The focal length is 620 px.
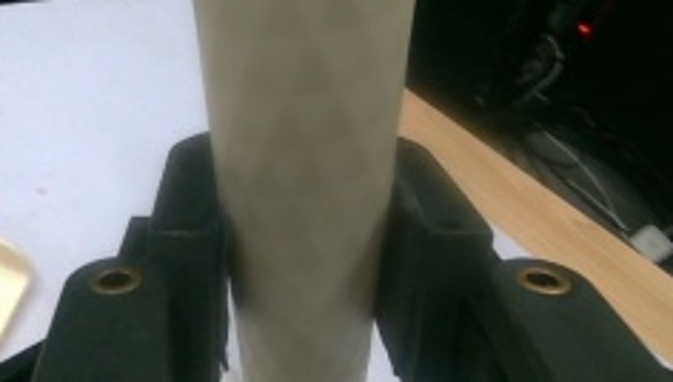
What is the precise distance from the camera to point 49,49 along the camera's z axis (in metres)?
0.366

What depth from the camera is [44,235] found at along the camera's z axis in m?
0.254

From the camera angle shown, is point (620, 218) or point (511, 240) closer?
point (511, 240)

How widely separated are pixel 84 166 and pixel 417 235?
0.834 feet

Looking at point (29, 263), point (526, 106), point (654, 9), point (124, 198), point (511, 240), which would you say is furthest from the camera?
point (526, 106)

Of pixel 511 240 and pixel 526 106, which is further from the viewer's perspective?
pixel 526 106

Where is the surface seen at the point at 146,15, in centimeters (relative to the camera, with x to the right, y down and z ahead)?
(-13.8, -12.8, 43.4)

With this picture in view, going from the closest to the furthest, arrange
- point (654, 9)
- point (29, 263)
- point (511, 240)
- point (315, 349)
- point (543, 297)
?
point (543, 297) < point (315, 349) < point (29, 263) < point (511, 240) < point (654, 9)

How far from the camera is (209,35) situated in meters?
0.068

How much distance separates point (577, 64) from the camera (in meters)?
1.844

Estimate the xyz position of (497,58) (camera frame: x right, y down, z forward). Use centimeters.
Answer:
(39.5, -33.3, 161.1)

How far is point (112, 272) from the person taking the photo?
0.071 meters

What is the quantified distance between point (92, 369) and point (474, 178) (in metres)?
0.381

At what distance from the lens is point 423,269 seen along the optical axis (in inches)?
3.14

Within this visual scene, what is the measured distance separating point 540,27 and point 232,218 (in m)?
1.788

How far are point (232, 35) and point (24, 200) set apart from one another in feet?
0.785

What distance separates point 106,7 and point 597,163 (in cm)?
167.7

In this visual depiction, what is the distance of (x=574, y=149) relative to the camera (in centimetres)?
190.3

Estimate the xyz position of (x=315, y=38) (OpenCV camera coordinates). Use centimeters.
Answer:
(-0.2, -1.6, 6.4)

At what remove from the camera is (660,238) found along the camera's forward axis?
162.4 cm

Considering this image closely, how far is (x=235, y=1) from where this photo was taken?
0.207ft

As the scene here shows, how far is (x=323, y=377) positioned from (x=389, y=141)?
0.043m

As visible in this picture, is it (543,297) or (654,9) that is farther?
(654,9)
